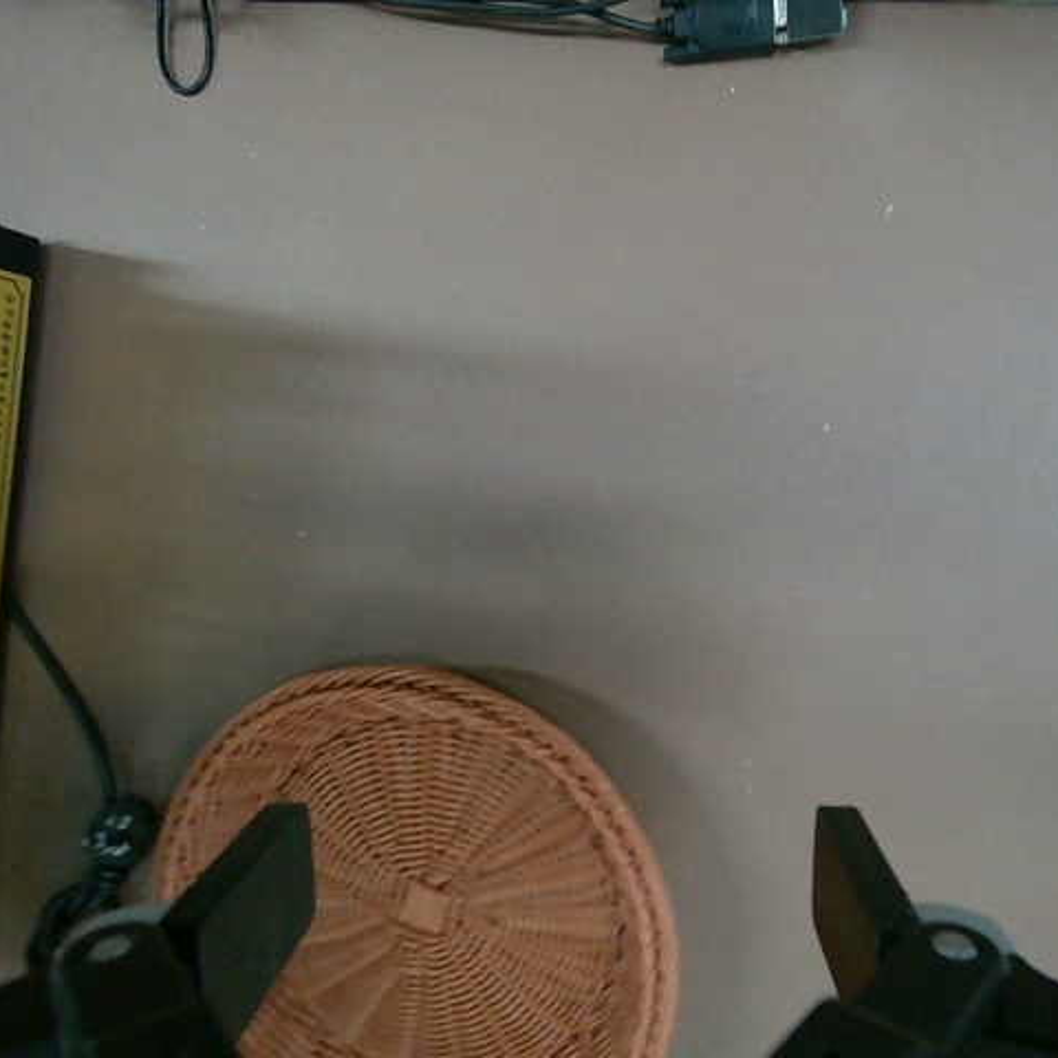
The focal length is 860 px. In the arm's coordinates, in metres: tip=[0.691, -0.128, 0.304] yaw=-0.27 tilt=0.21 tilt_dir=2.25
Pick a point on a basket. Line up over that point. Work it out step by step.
Basket: at (419, 869)
Where the gripper would land: (706, 613)
Error right in the picture ≈ -0.163 m
Error up in the picture ≈ -0.145 m
Picture right, in the arm's axes = (cos(yaw), sin(yaw)) = (cos(-0.27), sin(-0.27)) = (0.964, -0.267)
Picture up, in the arm's axes = (-sin(yaw), cos(yaw)) = (0.267, 0.964)
Move = error right × picture right + error up × picture up = -0.163 × (0.964, -0.267) + (-0.145) × (0.267, 0.964) = (-0.196, -0.096) m
Target = tip + move = (0.691, -0.128) + (-0.196, -0.096) = (0.495, -0.224) m
Distance to move = √((-0.196)² + (-0.096)²) = 0.218 m
Lined up to begin with (within 0.02 m)? 0.218 ≥ 0.02, so no
